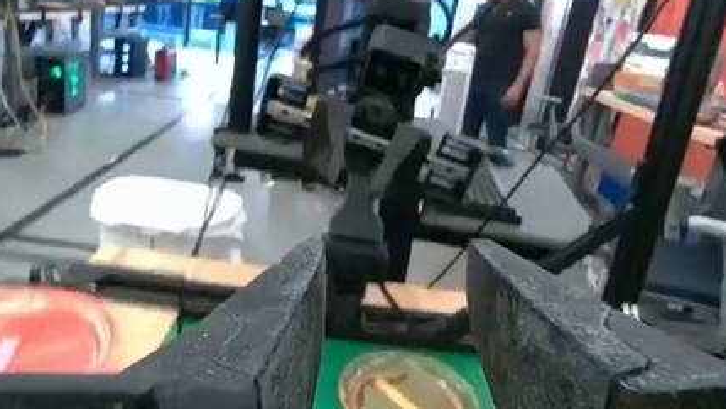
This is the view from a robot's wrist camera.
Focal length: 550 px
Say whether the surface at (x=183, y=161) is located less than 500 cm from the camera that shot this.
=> Yes
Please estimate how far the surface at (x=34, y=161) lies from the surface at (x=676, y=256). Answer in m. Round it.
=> 3.21 m
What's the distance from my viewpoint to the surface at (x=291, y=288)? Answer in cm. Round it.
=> 8 cm
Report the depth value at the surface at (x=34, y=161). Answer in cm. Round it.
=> 306 cm
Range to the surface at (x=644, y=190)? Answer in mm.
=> 689 mm
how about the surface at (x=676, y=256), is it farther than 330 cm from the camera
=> No
